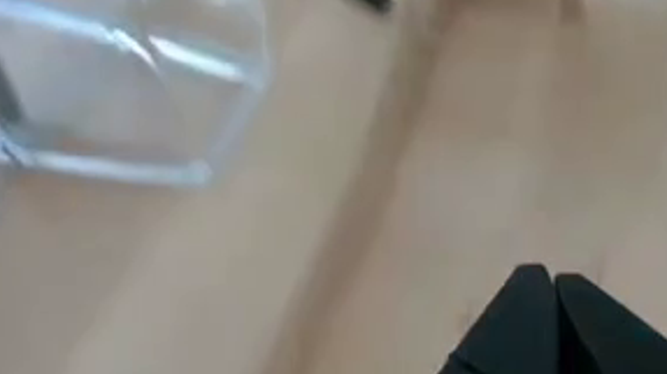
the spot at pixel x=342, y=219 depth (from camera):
21.8 cm
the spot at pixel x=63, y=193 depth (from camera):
23.4 cm
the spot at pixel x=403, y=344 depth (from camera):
19.2 cm
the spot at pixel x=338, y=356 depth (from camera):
19.2 cm
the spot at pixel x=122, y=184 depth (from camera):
23.5 cm
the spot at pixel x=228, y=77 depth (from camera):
25.8 cm
